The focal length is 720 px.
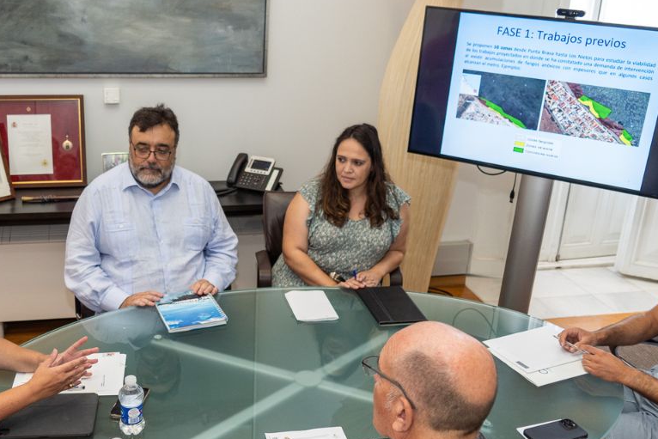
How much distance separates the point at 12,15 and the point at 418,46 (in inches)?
79.9

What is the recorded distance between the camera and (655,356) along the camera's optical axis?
4.09 m

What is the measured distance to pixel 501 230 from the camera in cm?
455

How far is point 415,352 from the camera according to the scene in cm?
144

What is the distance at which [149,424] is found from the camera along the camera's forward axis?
1898 millimetres

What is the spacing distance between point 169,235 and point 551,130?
178 centimetres

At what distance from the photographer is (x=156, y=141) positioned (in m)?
2.88

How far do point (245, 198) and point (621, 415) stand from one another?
2133 millimetres

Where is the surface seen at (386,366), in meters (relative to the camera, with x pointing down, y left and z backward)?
(0.30, -0.12, -1.47)

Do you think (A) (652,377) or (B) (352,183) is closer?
(A) (652,377)

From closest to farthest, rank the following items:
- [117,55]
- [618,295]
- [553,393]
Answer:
[553,393]
[117,55]
[618,295]

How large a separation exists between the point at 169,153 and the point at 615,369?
5.98ft

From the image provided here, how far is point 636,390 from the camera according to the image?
227 centimetres

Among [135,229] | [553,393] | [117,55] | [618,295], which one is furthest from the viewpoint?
[618,295]

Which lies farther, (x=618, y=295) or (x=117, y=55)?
(x=618, y=295)

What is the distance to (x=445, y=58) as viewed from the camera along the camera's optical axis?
3.49 m

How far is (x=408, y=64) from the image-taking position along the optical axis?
373cm

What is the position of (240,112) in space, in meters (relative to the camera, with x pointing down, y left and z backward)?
(-0.59, 0.49, -4.01)

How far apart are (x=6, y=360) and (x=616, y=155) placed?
2.58 metres

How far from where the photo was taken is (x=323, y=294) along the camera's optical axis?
8.98 feet

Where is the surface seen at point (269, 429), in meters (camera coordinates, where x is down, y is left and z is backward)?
(0.56, 0.16, -1.91)

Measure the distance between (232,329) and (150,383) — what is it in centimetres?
42

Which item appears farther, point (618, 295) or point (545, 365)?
point (618, 295)
